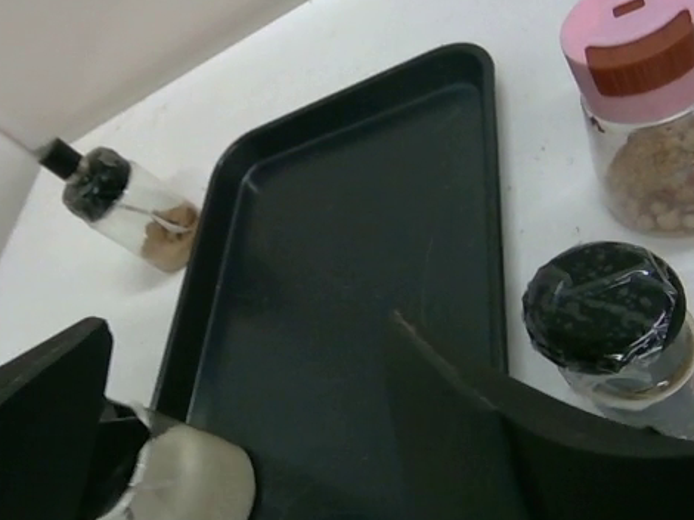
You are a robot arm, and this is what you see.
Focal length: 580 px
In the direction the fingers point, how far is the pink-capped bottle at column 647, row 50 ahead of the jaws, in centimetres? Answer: around 9.1 cm
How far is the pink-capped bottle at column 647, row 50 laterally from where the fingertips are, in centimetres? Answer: right: 13.2 cm
